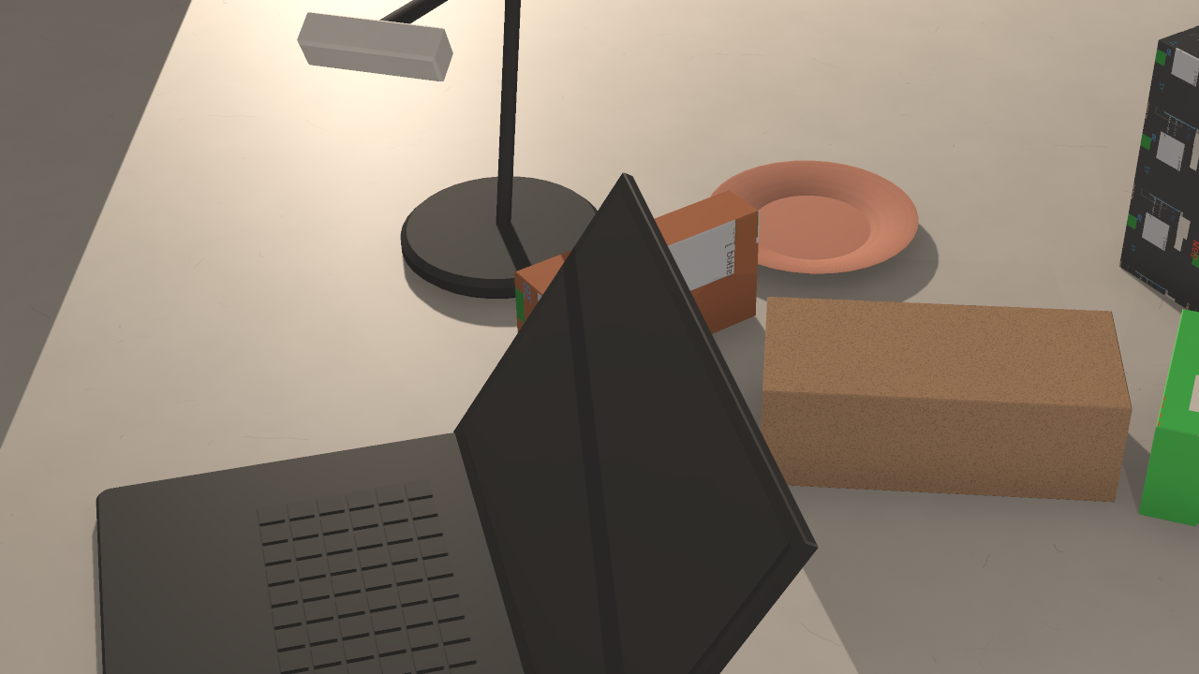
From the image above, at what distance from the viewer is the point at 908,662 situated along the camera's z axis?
3.623ft

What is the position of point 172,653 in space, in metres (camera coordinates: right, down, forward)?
(-0.250, 0.186, 1.104)

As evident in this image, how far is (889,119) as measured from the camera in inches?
64.01

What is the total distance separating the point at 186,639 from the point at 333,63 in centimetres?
36.1

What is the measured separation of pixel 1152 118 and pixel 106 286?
0.786m

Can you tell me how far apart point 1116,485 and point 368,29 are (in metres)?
0.553

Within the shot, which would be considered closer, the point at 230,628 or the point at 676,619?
the point at 676,619

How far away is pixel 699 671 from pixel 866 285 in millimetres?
545

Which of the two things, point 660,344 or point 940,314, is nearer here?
point 660,344

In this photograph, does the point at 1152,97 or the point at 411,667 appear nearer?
the point at 411,667

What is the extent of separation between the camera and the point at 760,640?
1121 millimetres

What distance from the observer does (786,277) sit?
1.432 m

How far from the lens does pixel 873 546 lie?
46.70 inches

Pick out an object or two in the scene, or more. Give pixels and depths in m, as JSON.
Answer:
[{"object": "plate", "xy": [824, 215], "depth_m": 1.494}]

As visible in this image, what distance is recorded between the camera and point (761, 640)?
112.1cm

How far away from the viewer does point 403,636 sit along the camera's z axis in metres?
1.111

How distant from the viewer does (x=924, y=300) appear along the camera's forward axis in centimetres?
140.4

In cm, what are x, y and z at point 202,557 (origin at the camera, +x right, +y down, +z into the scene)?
(-24.6, 13.7, 117.1)
